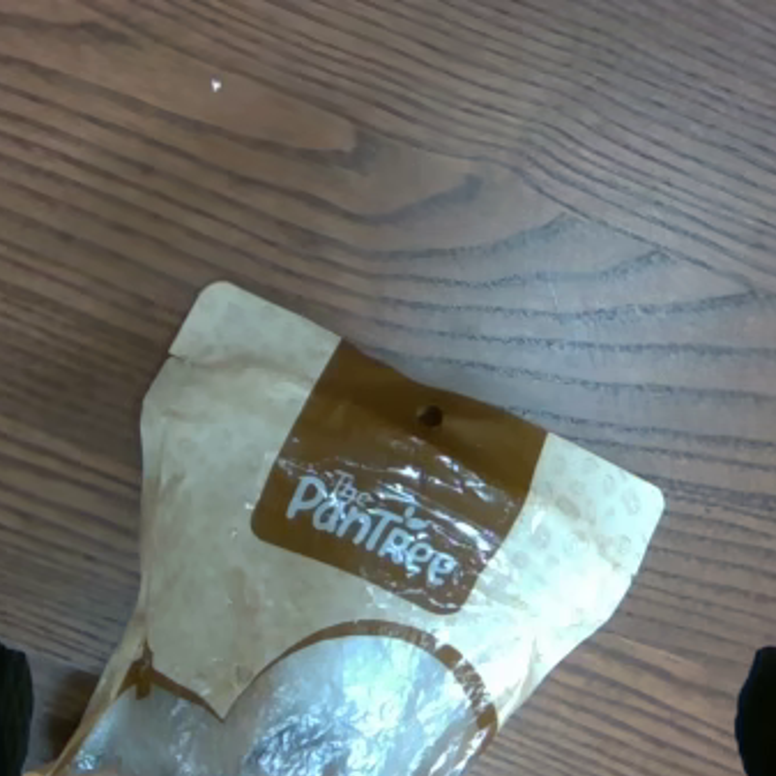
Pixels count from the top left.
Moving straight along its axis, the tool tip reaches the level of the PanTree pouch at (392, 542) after 10.8 cm.
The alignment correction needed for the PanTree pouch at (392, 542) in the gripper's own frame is 0.4 cm right and 5.6 cm down.
